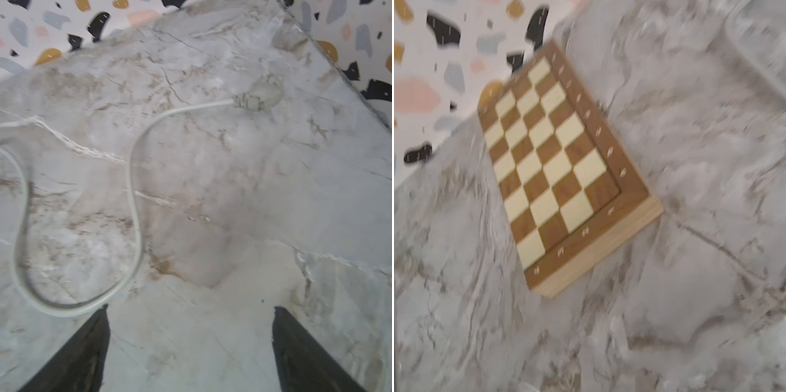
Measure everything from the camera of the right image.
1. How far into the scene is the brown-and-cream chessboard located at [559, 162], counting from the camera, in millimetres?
Maybe 296 mm.
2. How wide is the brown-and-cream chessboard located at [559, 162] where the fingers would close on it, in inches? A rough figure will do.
The brown-and-cream chessboard located at [559, 162]: about 4 in.
